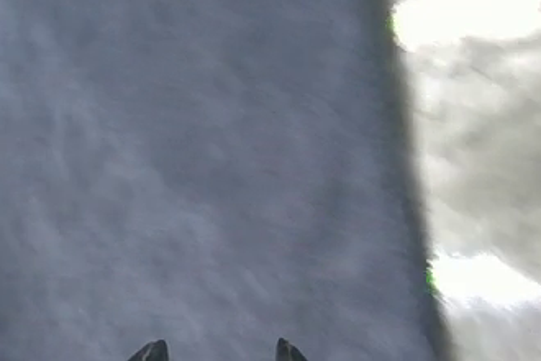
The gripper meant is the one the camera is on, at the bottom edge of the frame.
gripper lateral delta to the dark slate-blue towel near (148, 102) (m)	left 0.032
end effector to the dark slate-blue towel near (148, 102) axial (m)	0.130
